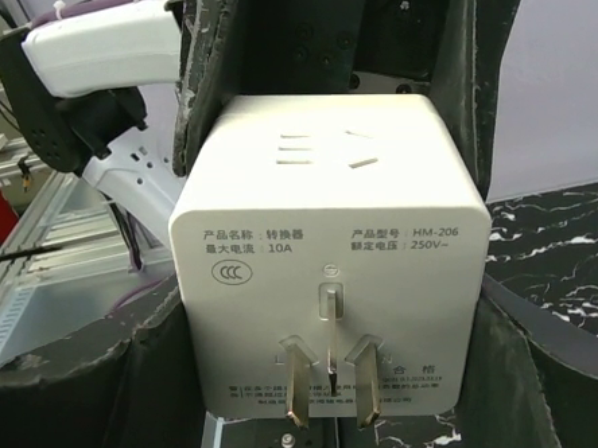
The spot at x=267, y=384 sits 5 in from the camera.
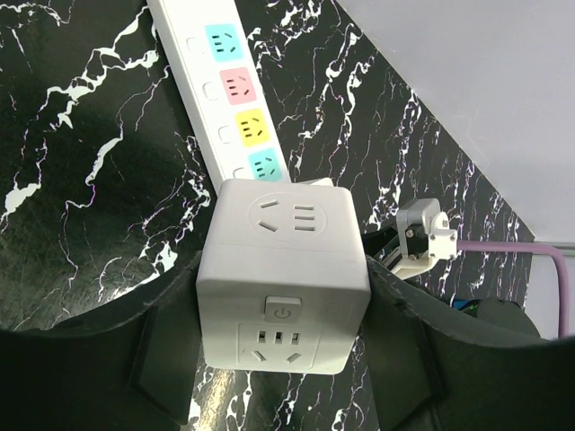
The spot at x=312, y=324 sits 5 in from the camera.
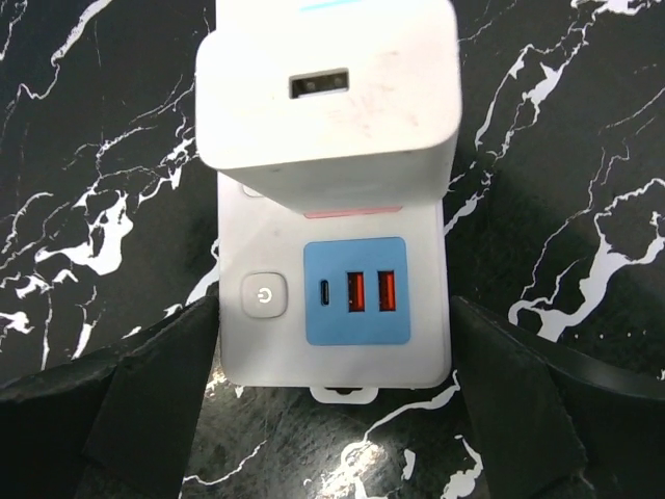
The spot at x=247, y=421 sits 7 in from the camera.
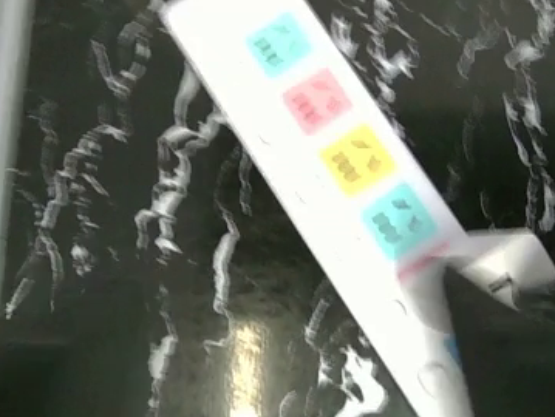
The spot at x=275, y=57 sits 14 in from the camera.
